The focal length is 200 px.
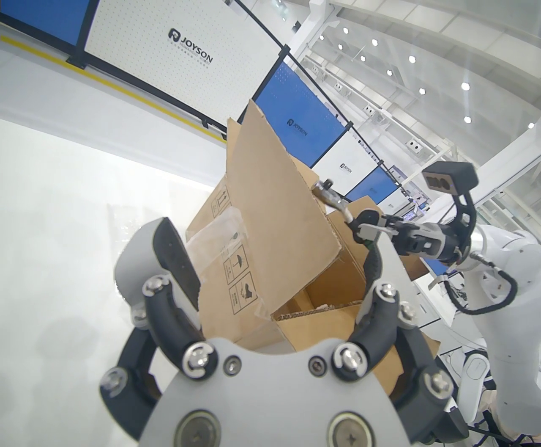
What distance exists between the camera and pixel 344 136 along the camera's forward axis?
2.97 metres

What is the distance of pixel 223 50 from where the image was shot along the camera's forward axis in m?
1.76

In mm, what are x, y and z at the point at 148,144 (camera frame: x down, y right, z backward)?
(-587, -949, -1462)

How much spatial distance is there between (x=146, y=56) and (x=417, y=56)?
23.971 ft

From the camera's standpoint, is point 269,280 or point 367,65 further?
point 367,65

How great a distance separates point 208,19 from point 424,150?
24.761ft

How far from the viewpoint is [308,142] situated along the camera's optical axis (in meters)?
2.86

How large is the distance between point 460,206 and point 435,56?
7.72 metres

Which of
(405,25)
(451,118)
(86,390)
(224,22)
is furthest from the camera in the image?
(451,118)

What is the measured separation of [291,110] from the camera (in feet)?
8.00

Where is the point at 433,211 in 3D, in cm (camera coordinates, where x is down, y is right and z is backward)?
(-35.3, 468.7, -584.5)

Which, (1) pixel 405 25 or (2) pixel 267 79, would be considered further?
(1) pixel 405 25

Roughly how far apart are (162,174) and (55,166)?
0.18 meters

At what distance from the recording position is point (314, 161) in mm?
3167

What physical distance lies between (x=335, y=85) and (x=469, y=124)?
14.761 feet

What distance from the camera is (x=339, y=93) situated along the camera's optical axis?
7.13 meters

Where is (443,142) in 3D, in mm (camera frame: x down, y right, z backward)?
(-2663, 5507, -6340)

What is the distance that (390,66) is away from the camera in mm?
6503

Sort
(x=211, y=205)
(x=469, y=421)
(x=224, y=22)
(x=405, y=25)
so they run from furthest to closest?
(x=405, y=25) → (x=224, y=22) → (x=469, y=421) → (x=211, y=205)

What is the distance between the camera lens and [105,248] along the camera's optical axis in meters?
0.28

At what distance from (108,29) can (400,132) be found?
7956 millimetres

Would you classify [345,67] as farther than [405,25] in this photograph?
Yes

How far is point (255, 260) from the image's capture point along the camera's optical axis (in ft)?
0.73
